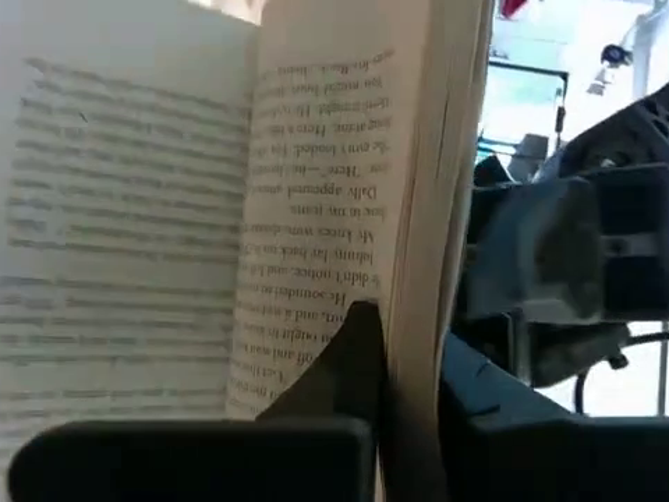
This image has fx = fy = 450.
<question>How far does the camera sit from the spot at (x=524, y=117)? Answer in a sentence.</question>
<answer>From the viewpoint of this photo, the spot at (x=524, y=117) is 3.604 metres away.</answer>
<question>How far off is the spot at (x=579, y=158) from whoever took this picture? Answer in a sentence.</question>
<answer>The distance between the lens and the spot at (x=579, y=158) is 0.261 metres.</answer>
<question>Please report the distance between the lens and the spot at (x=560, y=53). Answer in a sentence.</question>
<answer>The distance between the camera and the spot at (x=560, y=53) comes out to 3.547 metres.</answer>
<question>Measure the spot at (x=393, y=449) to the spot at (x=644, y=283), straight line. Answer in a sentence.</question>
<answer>The distance from the spot at (x=393, y=449) to the spot at (x=644, y=283) is 0.151 metres.</answer>
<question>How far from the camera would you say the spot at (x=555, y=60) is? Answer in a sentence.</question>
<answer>The camera sees the spot at (x=555, y=60) at a depth of 3.557 metres.</answer>
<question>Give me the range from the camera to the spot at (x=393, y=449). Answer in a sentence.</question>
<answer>The range from the camera to the spot at (x=393, y=449) is 0.071 metres.</answer>
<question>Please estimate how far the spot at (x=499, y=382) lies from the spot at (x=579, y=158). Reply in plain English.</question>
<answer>Straight-line distance, the spot at (x=499, y=382) to the spot at (x=579, y=158): 0.240 metres.</answer>
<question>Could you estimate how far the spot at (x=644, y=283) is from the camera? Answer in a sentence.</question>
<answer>The estimated depth of the spot at (x=644, y=283) from the camera is 0.171 metres.</answer>
